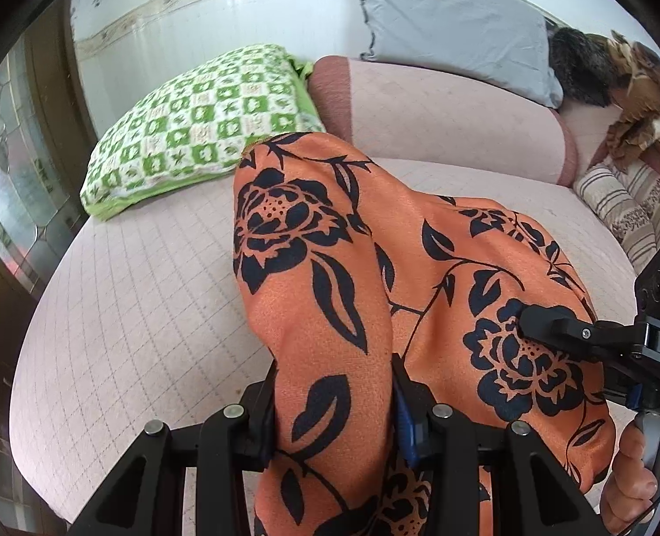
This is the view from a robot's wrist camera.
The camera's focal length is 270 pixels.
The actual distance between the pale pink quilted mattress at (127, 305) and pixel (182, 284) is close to 3.1 in.
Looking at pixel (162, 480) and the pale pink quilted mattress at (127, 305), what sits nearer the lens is pixel (162, 480).
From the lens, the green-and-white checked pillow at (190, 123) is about 15.1 in away.
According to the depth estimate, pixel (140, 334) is 9.0 in from the camera.
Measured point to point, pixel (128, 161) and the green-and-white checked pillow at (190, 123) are 5.0 in apart.
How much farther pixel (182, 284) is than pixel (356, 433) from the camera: 8.3 in.
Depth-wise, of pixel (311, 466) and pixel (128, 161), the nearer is pixel (311, 466).
